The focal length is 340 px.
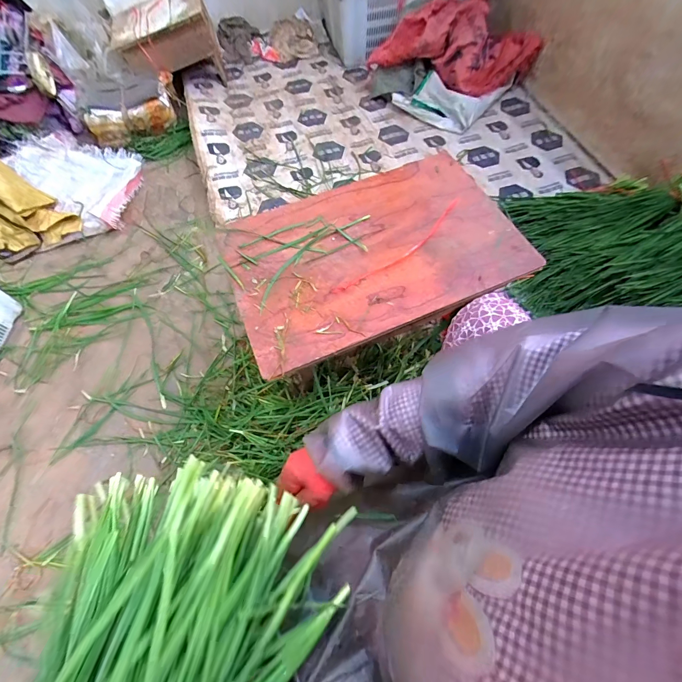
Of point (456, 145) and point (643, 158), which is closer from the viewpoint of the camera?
point (643, 158)

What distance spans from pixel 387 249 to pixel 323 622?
611mm

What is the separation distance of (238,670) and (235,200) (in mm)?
1413

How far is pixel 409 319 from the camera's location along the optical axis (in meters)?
0.631

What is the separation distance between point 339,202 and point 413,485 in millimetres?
619

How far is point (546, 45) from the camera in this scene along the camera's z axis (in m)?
1.275

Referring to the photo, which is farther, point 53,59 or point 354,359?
point 53,59

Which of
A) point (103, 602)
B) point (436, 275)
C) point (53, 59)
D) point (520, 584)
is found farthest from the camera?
point (53, 59)

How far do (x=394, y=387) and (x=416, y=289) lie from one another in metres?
0.308

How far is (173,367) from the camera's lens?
42.05 inches

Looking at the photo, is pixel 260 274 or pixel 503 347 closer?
pixel 503 347

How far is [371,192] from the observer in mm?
791

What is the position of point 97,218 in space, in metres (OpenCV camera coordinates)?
(-0.980, -0.493, 1.350)

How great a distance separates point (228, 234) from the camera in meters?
0.747

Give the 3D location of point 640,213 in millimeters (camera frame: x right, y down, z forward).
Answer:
(884, -375, 990)

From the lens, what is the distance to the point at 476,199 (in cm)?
78.1

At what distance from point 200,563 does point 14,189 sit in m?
1.777

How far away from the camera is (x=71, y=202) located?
1.454 m

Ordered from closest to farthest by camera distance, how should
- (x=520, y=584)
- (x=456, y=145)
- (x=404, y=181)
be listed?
(x=520, y=584) → (x=404, y=181) → (x=456, y=145)

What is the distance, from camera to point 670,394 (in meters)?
0.202

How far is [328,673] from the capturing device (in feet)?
1.063

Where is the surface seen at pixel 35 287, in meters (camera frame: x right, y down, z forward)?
(-1.163, -0.204, 1.280)

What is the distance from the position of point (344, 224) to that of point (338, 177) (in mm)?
768
